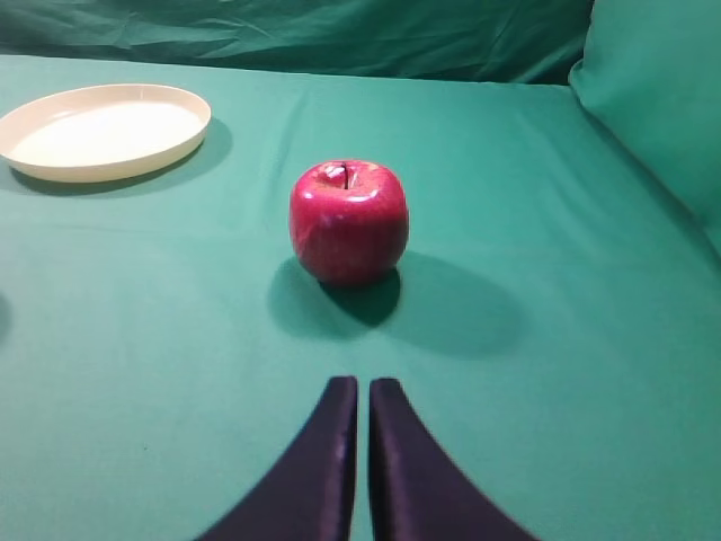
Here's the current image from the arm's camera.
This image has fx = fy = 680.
The segment joining the yellow plate at (113, 173) and the point at (252, 154) has a length of 0.10 meters.
The scene depth at the point at (211, 392) is 0.30 meters.
Taking depth into account, the point at (418, 307) and the apple at (348, 220) are 0.06 meters apart.
The image puts the yellow plate at (113, 173) at a depth of 0.46 meters.
The depth of the point at (273, 415) is 0.29 meters.
A string stretched from the point at (273, 415) to the point at (616, 186) would measure 0.32 meters.
The distance from the camera to the point at (143, 371) is 0.31 meters.
Of the apple at (348, 220) and the point at (532, 438), the lower depth value goes to the point at (532, 438).
